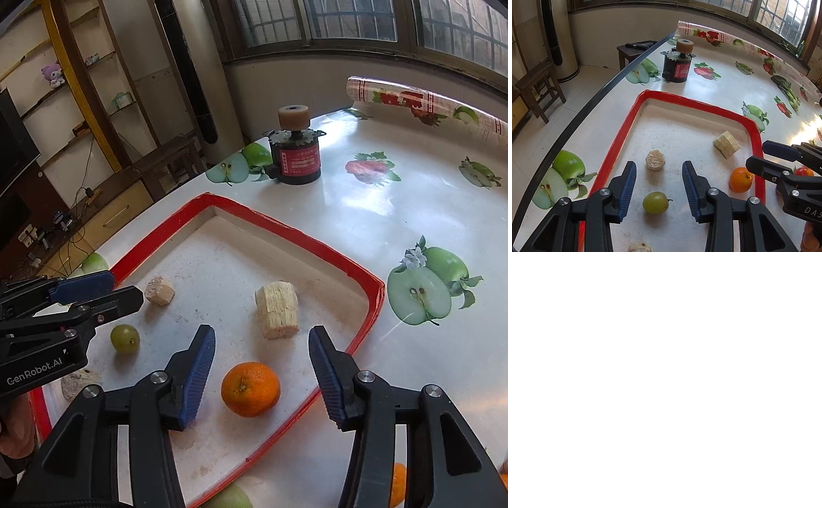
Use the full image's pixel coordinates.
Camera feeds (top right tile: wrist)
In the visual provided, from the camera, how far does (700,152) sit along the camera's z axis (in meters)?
0.20

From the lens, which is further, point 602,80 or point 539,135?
point 602,80

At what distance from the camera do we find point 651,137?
205mm

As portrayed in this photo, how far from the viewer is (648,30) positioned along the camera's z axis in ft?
3.82

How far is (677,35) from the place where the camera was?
0.47m

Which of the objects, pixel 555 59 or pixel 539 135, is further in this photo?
pixel 555 59

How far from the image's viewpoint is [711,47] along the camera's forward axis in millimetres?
471

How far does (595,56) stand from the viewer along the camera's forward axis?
60.10 inches

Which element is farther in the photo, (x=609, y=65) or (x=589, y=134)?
(x=609, y=65)

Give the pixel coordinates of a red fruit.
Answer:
(803,171)

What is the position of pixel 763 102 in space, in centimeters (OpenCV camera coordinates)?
(26.5, -6.5, 31.6)

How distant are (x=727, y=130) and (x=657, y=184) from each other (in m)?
0.15

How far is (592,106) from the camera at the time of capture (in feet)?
0.66

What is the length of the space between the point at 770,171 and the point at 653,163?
5.13 inches

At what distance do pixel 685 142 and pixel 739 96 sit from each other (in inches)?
7.99

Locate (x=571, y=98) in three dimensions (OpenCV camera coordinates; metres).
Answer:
(-1.014, -0.303, 1.258)

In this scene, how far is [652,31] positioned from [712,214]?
4.859 feet

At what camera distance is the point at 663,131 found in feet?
0.71
